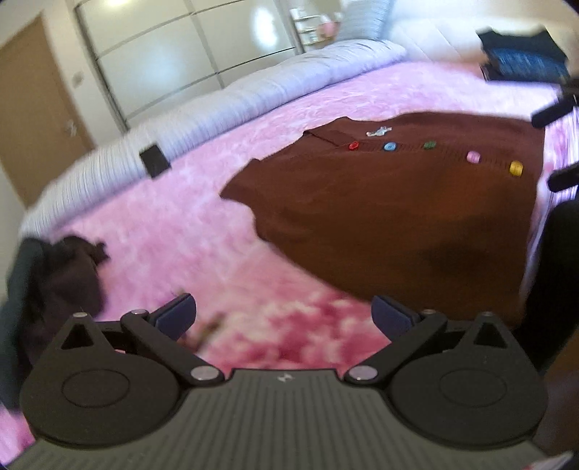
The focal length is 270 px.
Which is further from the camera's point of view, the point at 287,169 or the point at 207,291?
the point at 287,169

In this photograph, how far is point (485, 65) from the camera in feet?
2.025

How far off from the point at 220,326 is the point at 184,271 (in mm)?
114

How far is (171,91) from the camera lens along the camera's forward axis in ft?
5.962

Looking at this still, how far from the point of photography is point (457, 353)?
58mm

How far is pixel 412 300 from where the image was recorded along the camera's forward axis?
176 mm

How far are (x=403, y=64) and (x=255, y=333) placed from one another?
142.5 cm

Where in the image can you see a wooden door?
(40, 109)

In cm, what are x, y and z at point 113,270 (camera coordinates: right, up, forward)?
(-27.3, -6.3, 36.4)

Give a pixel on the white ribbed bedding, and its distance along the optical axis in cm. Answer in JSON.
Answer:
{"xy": [253, 90], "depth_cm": 89.2}

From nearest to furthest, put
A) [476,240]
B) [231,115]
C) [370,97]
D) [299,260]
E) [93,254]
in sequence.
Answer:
[476,240] → [299,260] → [93,254] → [370,97] → [231,115]

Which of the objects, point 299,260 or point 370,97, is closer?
point 299,260

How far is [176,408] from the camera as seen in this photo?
0.045 m

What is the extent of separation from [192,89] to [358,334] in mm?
2268

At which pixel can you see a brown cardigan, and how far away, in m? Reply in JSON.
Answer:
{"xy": [398, 217], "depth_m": 0.229}

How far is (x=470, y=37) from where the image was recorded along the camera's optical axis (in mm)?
744

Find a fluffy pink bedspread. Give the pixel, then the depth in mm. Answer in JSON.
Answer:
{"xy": [174, 217], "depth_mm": 446}

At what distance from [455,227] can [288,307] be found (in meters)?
0.156

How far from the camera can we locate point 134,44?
58.12 inches

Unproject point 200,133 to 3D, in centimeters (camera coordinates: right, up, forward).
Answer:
(-27.8, 32.5, 81.9)

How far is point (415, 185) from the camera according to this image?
0.249 m

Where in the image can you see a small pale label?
[379, 131]
